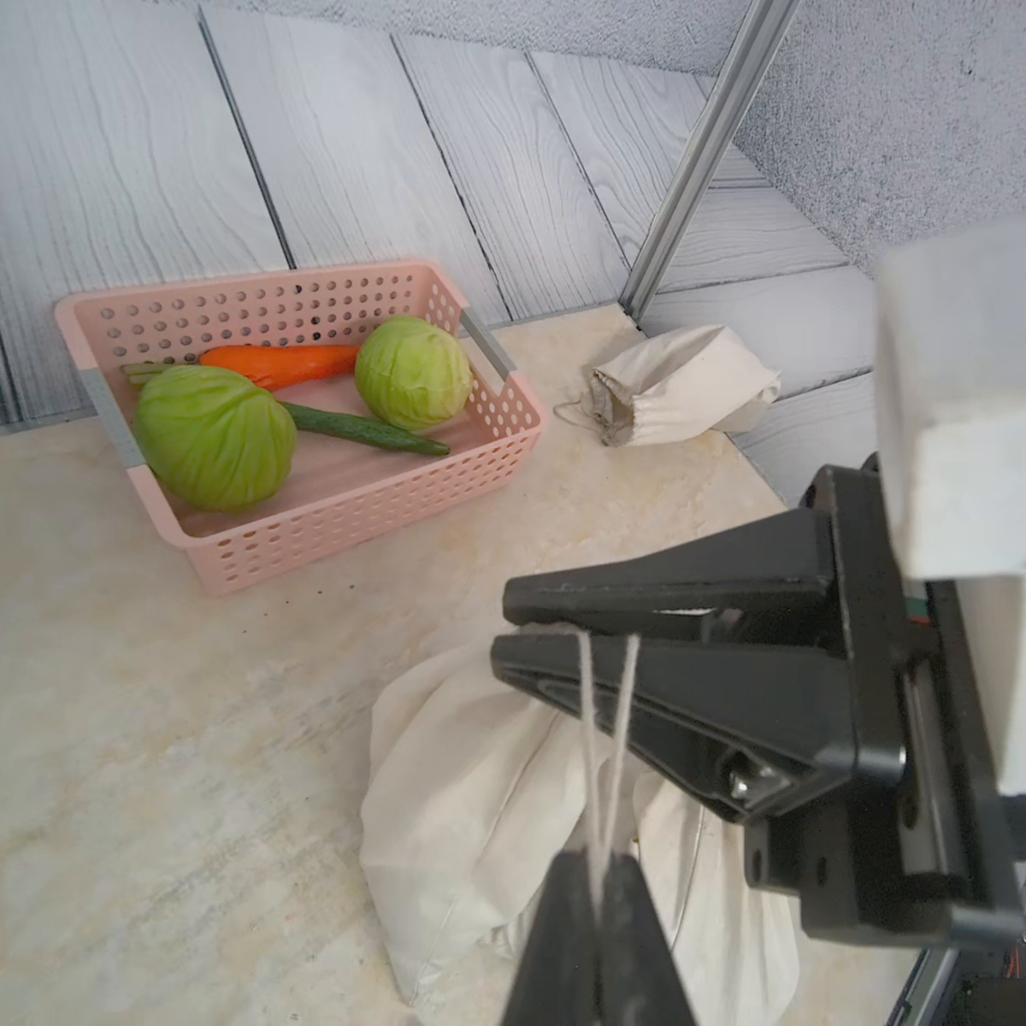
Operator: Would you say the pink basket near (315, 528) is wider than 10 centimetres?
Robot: Yes.
